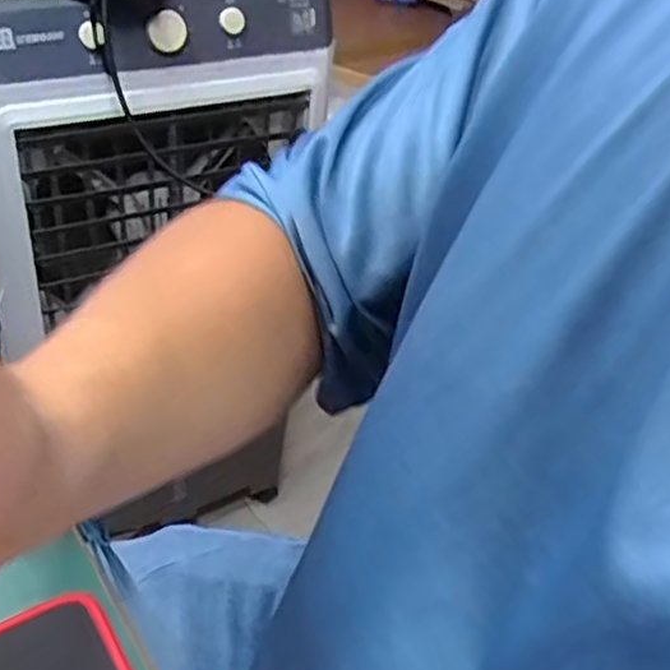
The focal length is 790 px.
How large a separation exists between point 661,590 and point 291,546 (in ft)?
1.295

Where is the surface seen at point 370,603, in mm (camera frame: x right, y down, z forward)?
(12, 95, 283)

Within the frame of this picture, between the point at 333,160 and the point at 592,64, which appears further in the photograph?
the point at 333,160

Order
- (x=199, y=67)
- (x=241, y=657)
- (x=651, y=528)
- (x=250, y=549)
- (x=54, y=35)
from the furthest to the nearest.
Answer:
(x=199, y=67)
(x=54, y=35)
(x=250, y=549)
(x=241, y=657)
(x=651, y=528)

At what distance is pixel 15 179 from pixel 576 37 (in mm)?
645

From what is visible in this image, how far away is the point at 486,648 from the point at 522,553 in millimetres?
33

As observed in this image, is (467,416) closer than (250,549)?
Yes

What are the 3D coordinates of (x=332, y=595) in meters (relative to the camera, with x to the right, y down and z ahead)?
(-0.001, 0.097, 0.297)

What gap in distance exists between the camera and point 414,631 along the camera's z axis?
0.889 feet

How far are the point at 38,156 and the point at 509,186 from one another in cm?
62.1

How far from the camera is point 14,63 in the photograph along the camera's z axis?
28.12 inches

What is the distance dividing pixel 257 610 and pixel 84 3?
22.39 inches

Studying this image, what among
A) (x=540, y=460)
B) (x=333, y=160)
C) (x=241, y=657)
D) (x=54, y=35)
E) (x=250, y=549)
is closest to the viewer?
(x=540, y=460)

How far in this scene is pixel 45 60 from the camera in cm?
72.8

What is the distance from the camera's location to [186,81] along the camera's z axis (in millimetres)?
803

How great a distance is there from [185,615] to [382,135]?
1.174 ft

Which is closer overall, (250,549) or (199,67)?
(250,549)

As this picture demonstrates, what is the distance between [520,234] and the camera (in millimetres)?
265

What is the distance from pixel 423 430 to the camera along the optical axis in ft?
0.919

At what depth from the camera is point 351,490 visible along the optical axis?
309mm

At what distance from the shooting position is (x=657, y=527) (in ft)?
0.667

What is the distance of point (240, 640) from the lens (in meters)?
0.518

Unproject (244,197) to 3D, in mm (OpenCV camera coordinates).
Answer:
(-43, -65, 370)
